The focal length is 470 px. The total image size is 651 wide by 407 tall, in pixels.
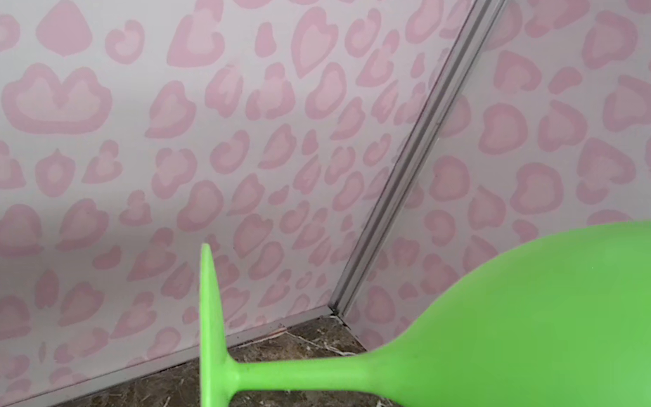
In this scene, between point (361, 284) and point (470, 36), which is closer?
point (470, 36)

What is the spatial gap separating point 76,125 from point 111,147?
46 millimetres

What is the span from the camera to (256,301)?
79.9 cm

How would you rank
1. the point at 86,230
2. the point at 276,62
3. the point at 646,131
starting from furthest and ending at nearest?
1. the point at 646,131
2. the point at 276,62
3. the point at 86,230

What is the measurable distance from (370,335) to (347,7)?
1.969 ft

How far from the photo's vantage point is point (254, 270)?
29.58 inches

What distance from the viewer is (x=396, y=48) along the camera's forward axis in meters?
0.718

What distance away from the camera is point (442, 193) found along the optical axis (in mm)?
869

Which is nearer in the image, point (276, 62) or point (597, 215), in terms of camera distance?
point (276, 62)

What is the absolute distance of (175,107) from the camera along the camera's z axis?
503 mm

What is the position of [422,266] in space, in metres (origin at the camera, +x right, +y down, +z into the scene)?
(0.162, 0.109, 0.901)

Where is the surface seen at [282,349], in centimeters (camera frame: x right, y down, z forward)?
(-7.9, 23.7, 79.8)

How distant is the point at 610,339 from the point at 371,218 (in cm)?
78.8

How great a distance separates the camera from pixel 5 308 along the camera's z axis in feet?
1.499

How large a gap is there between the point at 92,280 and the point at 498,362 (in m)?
0.518

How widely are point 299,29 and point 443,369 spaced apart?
0.507 metres

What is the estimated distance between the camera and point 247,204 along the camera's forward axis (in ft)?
2.166

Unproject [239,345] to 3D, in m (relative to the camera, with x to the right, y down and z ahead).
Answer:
(-0.149, 0.226, 0.772)

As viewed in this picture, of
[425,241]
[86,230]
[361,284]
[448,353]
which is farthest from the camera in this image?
[361,284]

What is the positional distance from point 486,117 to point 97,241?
2.003 ft

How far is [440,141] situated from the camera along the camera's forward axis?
86.4cm

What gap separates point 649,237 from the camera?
0.152 m

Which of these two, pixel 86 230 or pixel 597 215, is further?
pixel 597 215
